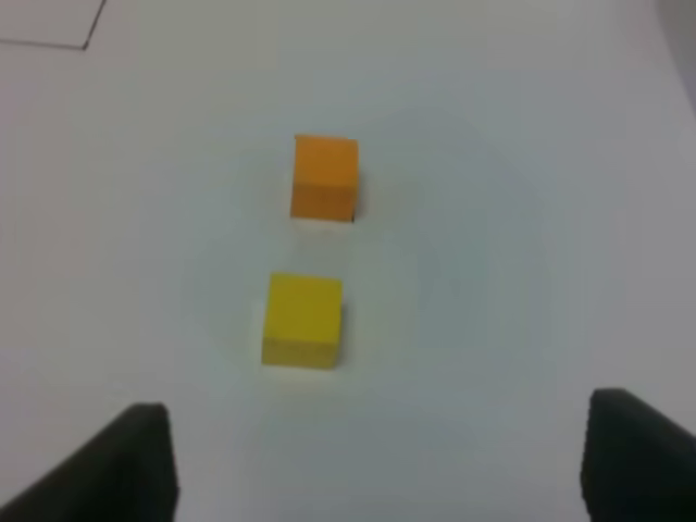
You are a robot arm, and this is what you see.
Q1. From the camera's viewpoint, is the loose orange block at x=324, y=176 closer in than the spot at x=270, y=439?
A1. no

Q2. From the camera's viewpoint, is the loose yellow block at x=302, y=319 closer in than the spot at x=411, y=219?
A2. yes

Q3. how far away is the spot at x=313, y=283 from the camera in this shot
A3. I'd say 37.0 centimetres.

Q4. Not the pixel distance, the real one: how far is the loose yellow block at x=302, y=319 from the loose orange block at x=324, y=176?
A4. Around 10.0 centimetres, point to point.

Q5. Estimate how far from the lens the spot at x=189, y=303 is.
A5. It's roughly 39.3 centimetres from the lens.

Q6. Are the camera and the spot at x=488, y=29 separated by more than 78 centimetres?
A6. no

